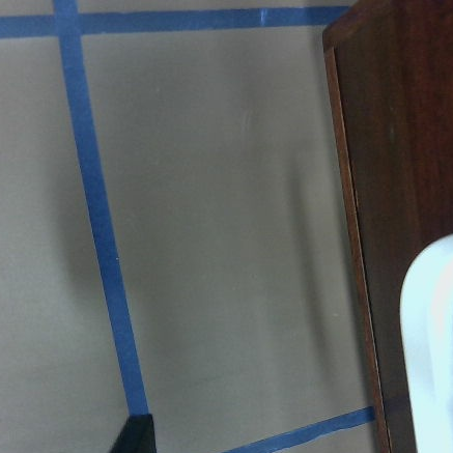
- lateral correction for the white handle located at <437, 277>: Right
